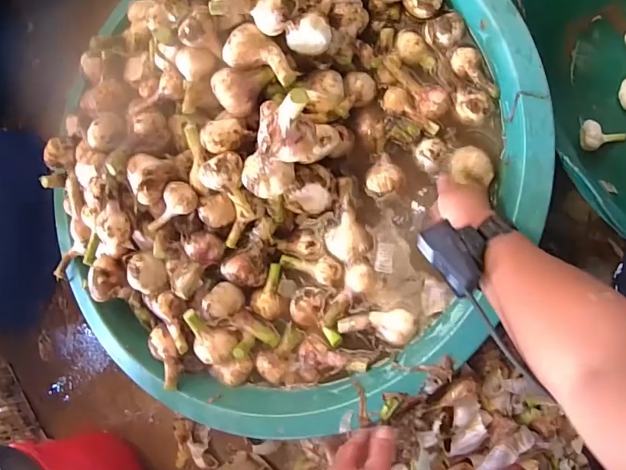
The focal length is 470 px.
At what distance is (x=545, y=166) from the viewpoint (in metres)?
0.446

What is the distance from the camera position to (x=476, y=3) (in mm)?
482

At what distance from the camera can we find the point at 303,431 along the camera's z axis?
1.767ft

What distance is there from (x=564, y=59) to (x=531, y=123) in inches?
10.15

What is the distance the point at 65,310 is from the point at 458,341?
35.79 inches

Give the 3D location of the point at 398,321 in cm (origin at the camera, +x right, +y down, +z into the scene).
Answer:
(10.3, 10.4, 55.3)

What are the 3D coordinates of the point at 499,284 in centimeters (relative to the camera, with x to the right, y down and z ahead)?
(15.6, 4.2, 36.8)

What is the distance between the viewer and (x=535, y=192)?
0.452m

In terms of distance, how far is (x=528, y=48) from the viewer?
45.6cm

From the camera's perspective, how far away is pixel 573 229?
23.71 inches

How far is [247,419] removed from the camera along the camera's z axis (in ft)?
1.811

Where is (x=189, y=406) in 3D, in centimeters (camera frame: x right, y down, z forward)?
(-16.5, 23.1, 58.4)

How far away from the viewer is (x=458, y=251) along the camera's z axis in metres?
0.398

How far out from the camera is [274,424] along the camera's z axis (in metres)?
0.543

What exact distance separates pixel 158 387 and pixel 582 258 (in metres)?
0.620
